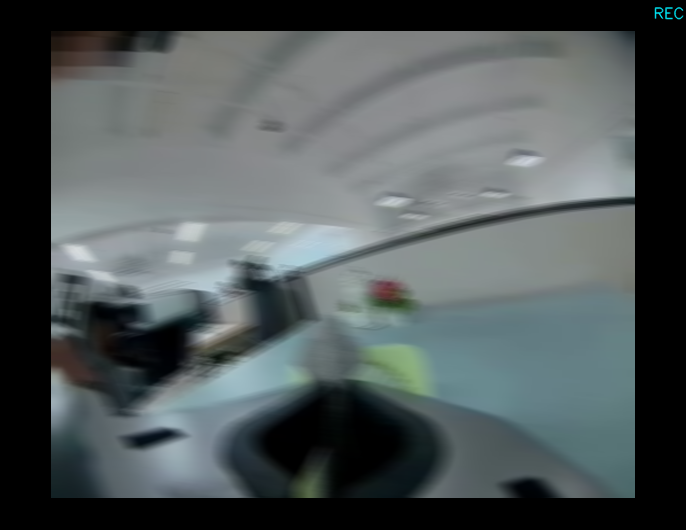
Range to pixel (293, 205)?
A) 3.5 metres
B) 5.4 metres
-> A)
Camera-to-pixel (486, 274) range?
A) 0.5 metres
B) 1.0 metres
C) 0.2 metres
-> A)
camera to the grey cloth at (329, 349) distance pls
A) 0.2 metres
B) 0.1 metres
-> B)
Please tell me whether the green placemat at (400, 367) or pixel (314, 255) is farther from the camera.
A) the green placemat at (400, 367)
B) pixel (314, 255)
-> B)
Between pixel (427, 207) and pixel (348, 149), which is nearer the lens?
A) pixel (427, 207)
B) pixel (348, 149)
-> B)
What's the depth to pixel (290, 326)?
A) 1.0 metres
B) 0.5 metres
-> A)
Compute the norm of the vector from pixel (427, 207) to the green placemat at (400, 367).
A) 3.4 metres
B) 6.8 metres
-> B)
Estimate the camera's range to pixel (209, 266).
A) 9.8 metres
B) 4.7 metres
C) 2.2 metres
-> B)
